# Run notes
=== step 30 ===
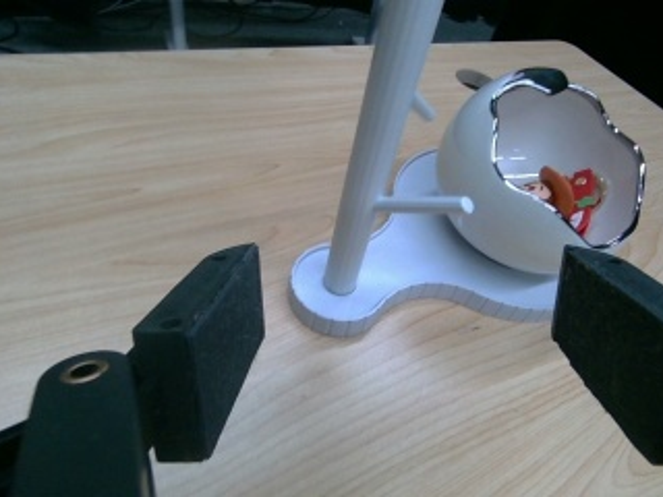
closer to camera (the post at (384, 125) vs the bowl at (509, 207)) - The post.
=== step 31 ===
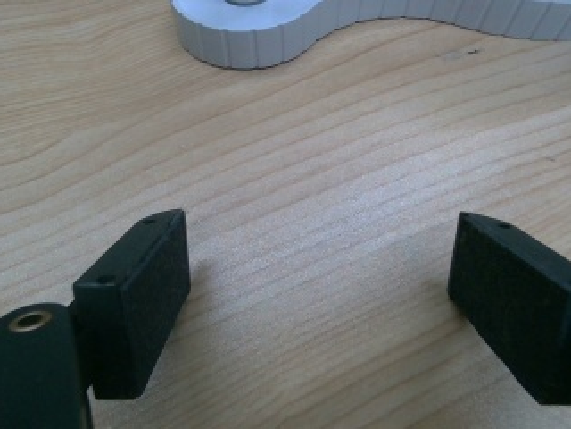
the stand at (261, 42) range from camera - 13.7 centimeters.
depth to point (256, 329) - 9.8 centimeters.
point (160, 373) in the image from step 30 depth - 6.8 centimeters.
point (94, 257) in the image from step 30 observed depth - 26.9 centimeters.
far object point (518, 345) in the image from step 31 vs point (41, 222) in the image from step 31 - Point (41, 222) in the image from step 31.
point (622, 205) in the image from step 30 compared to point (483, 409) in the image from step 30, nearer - Point (483, 409) in the image from step 30.
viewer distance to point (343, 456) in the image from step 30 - 21.7 centimeters.
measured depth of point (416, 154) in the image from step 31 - 12.7 centimeters.
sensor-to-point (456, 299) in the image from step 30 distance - 28.6 centimeters.
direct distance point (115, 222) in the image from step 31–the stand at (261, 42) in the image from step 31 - 8.0 centimeters.
